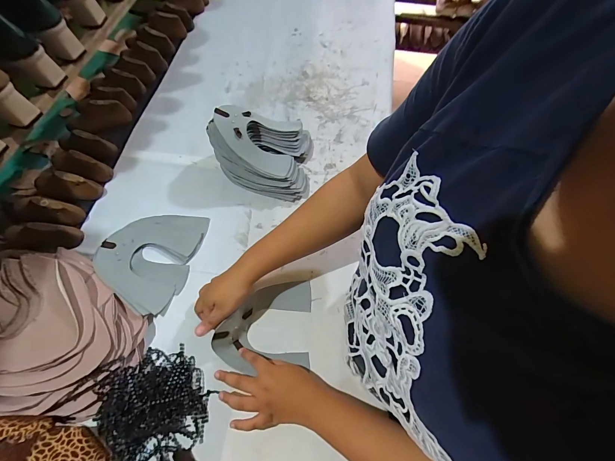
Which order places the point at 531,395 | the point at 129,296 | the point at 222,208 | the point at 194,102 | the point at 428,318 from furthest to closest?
1. the point at 194,102
2. the point at 222,208
3. the point at 129,296
4. the point at 428,318
5. the point at 531,395

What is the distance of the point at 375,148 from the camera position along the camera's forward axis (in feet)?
1.03

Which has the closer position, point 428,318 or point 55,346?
point 428,318

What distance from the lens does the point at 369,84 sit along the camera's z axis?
2.326ft

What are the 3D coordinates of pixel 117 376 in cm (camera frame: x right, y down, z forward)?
(-27.6, 21.2, 42.4)

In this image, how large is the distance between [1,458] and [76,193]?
41.7 centimetres

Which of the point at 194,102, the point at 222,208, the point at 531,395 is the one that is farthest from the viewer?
the point at 194,102

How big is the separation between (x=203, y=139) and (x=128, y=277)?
1.065 ft

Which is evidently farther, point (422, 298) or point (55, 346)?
point (55, 346)

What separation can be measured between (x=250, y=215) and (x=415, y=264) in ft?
1.30

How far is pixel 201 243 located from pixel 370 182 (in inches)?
13.24

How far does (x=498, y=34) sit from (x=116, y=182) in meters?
0.67

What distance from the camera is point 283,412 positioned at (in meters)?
0.38

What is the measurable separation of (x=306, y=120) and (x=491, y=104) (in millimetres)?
522

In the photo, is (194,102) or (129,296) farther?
(194,102)

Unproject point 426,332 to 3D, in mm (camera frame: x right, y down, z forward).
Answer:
(79, 68, 194)

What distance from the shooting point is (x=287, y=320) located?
0.48 m

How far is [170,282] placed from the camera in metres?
0.51

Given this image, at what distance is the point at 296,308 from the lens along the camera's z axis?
19.08 inches

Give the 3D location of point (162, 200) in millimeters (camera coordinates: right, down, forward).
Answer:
(-294, -62, 590)

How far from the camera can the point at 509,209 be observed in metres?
0.16

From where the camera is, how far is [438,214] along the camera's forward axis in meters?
0.20

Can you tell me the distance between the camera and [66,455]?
37.0 centimetres
